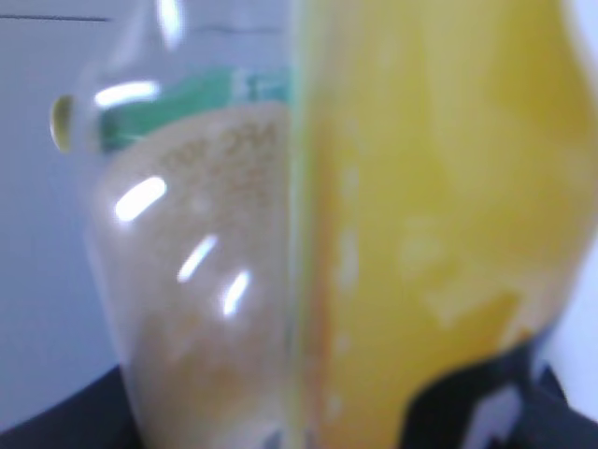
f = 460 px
Between the surface at (56, 142) and the surface at (104, 412), the nearer to the camera turns out to be the surface at (104, 412).
The surface at (572, 420) lies at roughly 6.8 cm from the camera.
From the lens, the surface at (525, 407) is about 7.3 cm away.
